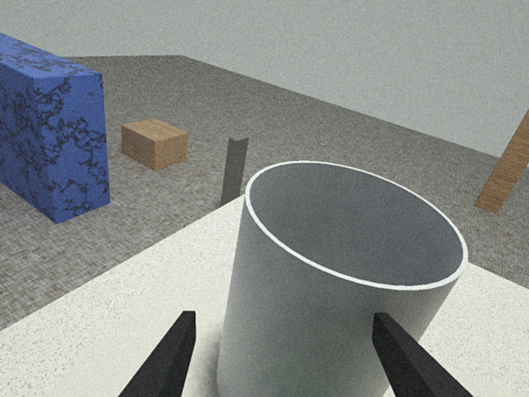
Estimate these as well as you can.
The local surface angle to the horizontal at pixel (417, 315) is 90°.
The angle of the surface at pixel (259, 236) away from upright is 0°.
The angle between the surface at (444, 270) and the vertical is 0°.
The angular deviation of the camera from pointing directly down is 60°.
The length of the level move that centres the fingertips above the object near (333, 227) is 6 centimetres.
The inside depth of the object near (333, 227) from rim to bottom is 13 centimetres.
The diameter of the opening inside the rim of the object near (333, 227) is 10 centimetres.
